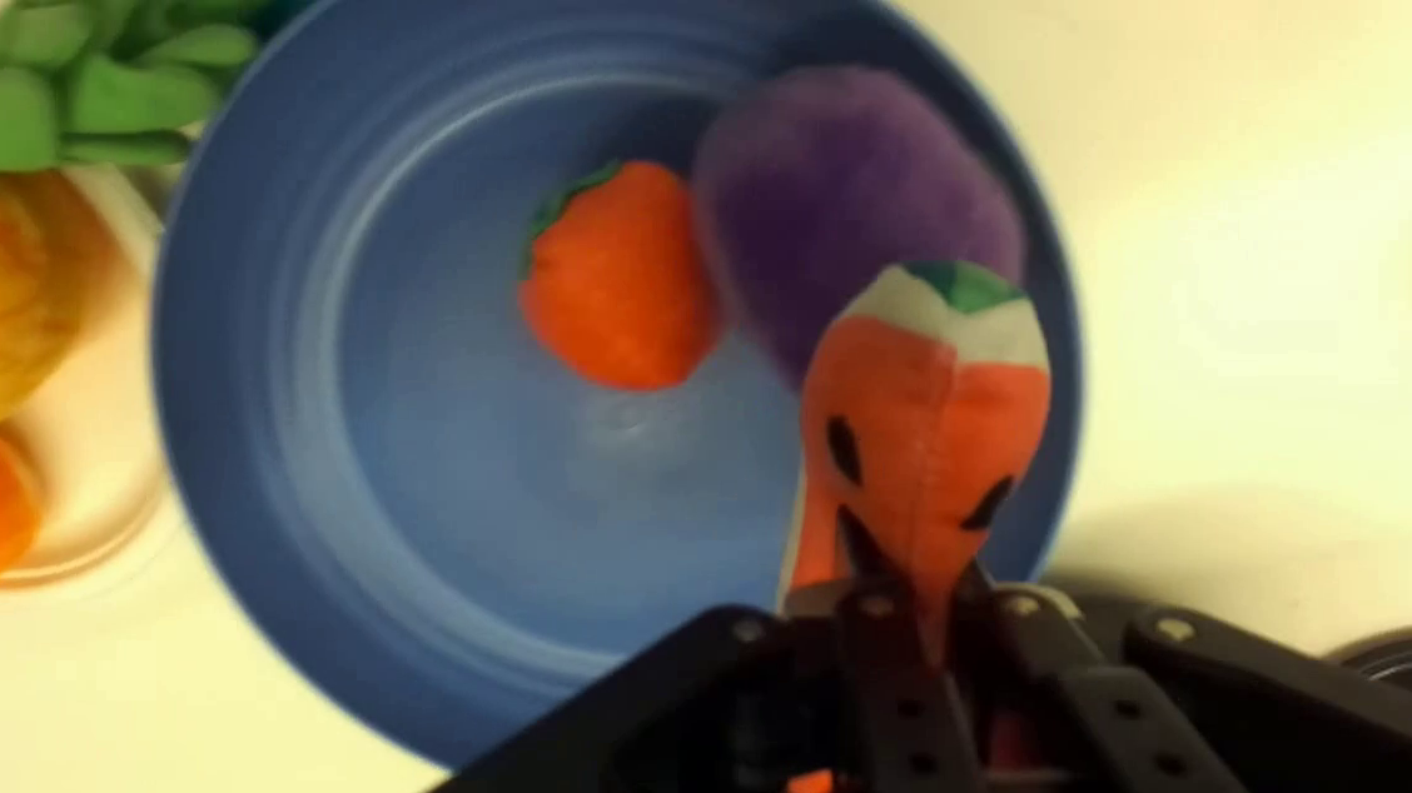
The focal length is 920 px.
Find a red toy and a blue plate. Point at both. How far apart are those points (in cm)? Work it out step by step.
Red toy: at (629, 288), depth ≈ 21.2 cm
Blue plate: at (453, 500), depth ≈ 29.5 cm
Difference in the image plane ≈ 8.4 cm
Depth difference = 29.5 - 21.2 = 8.3 cm
Distance = √(difference in the image plane² + depth difference²) = √(8.4² + 8.3²) = 11.8 cm
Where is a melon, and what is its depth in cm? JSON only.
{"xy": [928, 414], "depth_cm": 13.1}
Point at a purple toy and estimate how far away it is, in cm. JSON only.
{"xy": [850, 200], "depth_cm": 17.9}
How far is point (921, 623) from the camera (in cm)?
12.8
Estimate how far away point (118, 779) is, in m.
0.353
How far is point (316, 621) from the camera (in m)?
0.291
